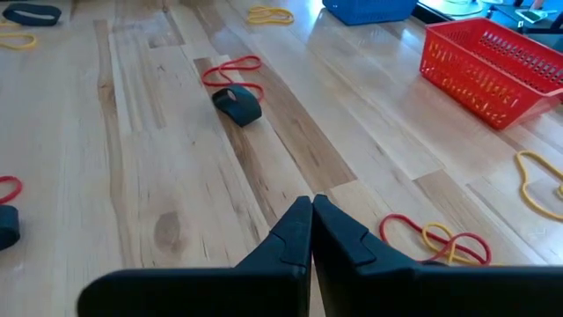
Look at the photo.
greater camera distance (the point at <100, 121>, the point at <445, 78>):
the point at <445, 78>
greater camera distance (the point at <472, 61>, the point at <303, 184>):
the point at <472, 61>
greater camera distance (the point at <545, 202>, the point at <77, 197>):
the point at <545, 202>
viewer distance to the point at <124, 98>:
11.2 inches
distance between the point at <124, 98> and the point at <545, 202>:
15.8 inches
true distance the point at <303, 184> to the point at <472, 61>:
9.1 inches
